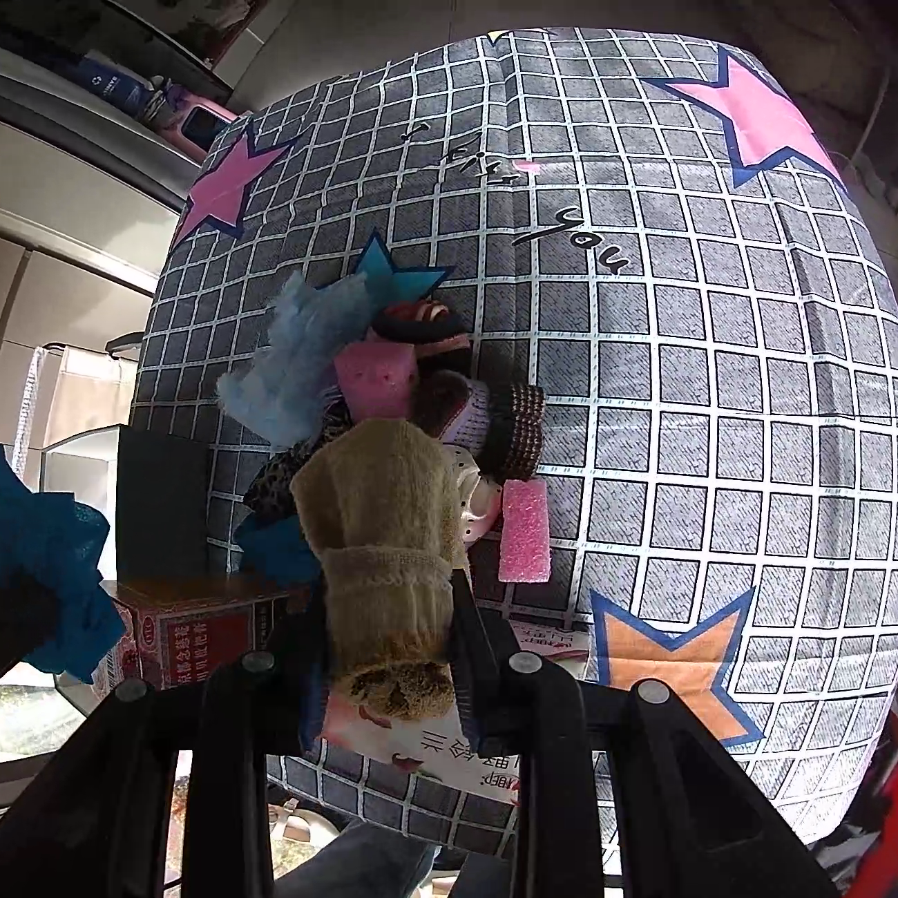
longest extent of the pink sponge at (523, 550) - 4.4 centimetres
camera-to-pink foam block at (378, 375) distance - 23.2 centimetres
the pink sponge at (523, 550) distance from viewpoint - 17.8 centimetres
the pink foam block at (378, 375)–the pink sponge at (523, 550) distance - 12.2 centimetres
